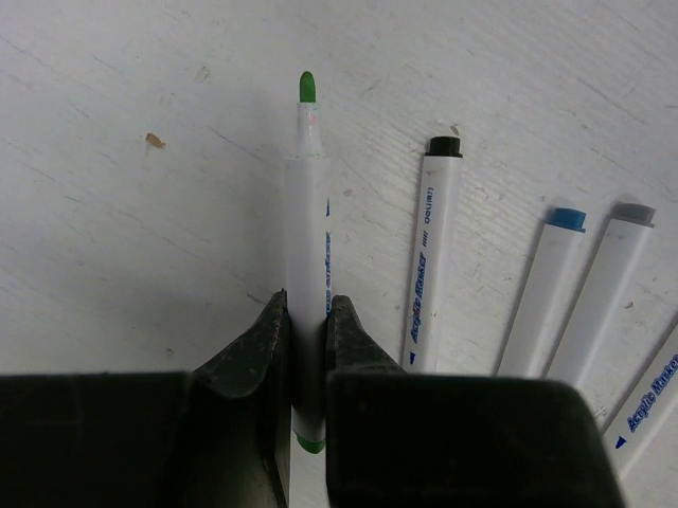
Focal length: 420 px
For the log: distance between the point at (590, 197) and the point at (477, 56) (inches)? About 2.5in
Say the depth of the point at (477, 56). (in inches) About 5.5in
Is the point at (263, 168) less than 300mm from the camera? Yes
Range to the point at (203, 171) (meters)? About 0.149m
